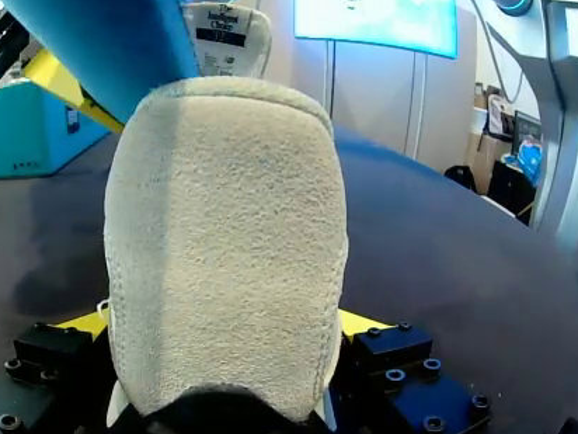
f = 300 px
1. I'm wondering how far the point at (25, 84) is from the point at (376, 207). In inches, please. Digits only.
19
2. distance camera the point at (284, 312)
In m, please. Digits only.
0.07
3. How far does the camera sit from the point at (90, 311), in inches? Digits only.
5
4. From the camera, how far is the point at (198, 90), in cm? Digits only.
7
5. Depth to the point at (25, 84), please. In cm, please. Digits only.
24
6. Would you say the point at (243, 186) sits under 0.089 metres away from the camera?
yes
